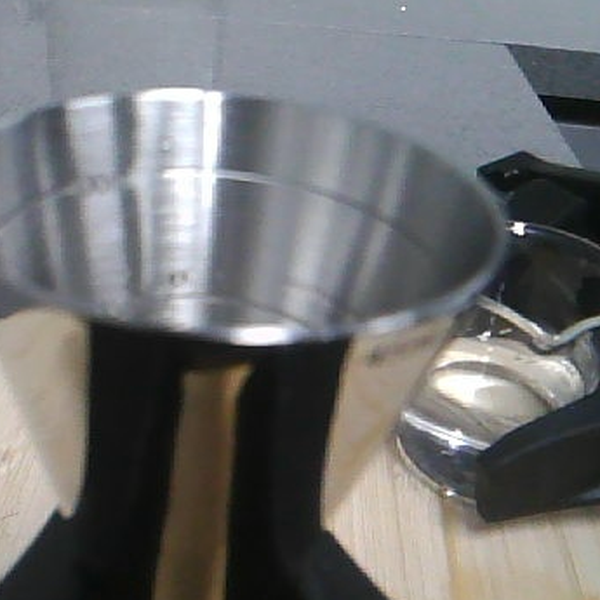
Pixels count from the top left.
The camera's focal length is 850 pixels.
What lateral and vertical jog brings the TCP onto the line toward the jigger seen at (221, 282)?

The lateral and vertical move bringing the gripper in line with the jigger seen at (221, 282) is 4 millimetres right and 40 millimetres up.

Tell me how far into the scene the jigger seen at (221, 282) sits, measured from the camera.

The camera sees the jigger seen at (221, 282) at a depth of 96 millimetres.

